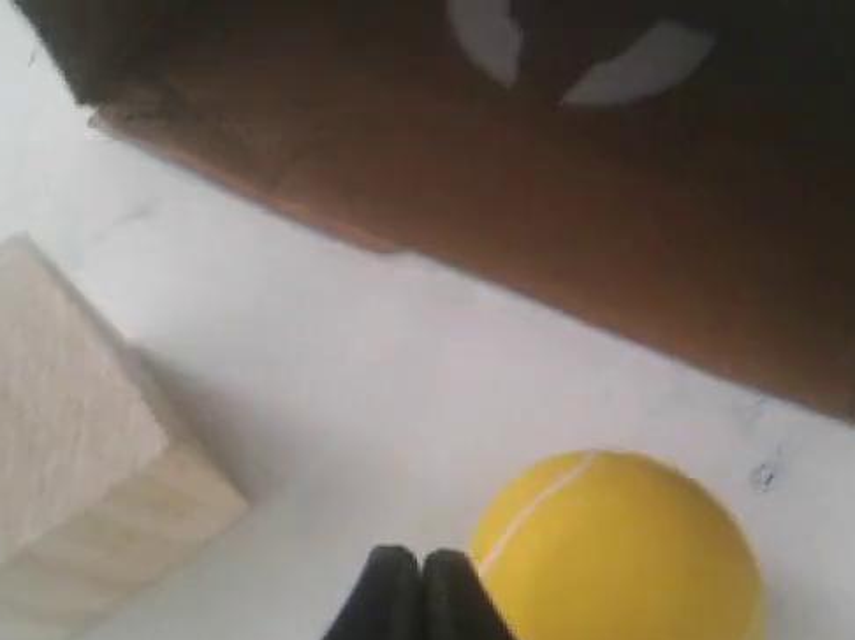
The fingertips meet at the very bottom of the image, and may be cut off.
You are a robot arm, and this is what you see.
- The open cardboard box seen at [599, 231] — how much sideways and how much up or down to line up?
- You'd go 51 mm right and 28 mm up.
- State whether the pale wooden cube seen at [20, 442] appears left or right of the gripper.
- Left, that's it.
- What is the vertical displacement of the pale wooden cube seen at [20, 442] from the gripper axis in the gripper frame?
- Roughly 6 mm up.
